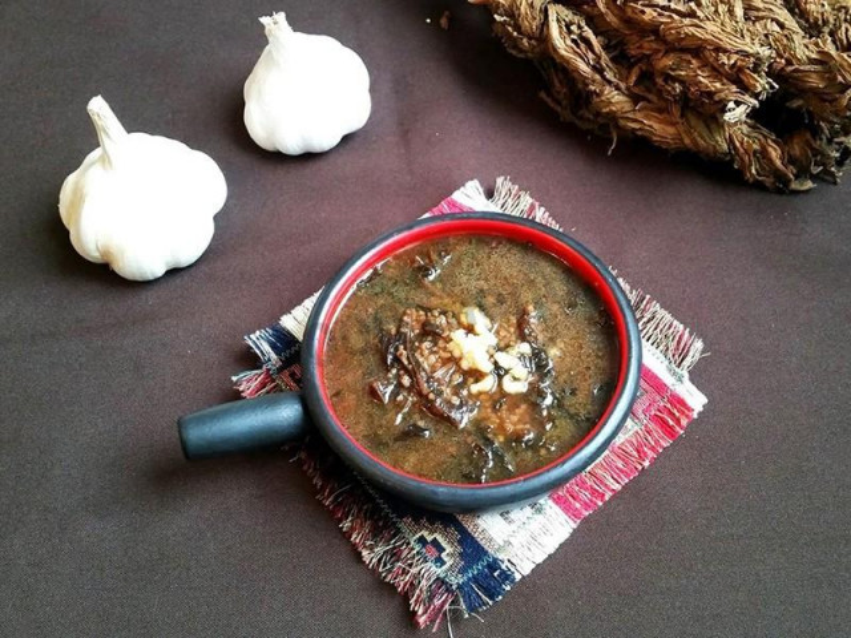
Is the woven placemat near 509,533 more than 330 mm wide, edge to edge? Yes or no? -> no
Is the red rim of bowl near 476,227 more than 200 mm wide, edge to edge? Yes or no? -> no
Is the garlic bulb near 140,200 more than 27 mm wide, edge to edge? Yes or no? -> yes
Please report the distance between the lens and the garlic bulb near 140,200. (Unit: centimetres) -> ~54.9 cm
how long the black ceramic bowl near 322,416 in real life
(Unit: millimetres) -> ~163 mm
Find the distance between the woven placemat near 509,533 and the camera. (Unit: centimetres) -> ~49.9 cm
